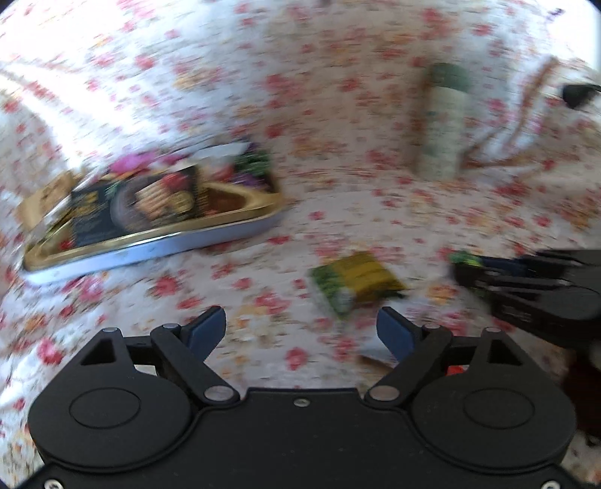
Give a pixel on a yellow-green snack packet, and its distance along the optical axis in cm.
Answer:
(357, 286), 18.9 cm

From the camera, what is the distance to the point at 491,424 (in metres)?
0.041

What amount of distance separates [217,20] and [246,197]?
211 mm

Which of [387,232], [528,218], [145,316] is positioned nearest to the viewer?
[145,316]

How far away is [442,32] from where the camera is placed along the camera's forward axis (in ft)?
0.889

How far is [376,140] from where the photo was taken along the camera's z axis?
0.428 meters

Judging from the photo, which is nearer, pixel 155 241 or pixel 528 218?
pixel 155 241

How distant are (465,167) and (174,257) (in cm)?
45.5

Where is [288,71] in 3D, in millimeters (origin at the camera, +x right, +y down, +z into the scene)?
(-19, -225, 313)

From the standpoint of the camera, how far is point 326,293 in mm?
200

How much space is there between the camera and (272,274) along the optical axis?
226 millimetres

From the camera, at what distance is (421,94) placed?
0.382m

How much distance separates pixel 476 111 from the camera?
362mm

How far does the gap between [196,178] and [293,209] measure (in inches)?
4.17

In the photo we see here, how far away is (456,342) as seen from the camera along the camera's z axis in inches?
3.17

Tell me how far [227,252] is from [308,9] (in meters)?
0.282

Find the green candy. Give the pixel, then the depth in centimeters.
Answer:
(464, 258), 22.2 centimeters

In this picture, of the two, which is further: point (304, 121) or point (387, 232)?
point (304, 121)

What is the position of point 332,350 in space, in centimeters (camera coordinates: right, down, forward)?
(1.9, 6.8, 17.4)
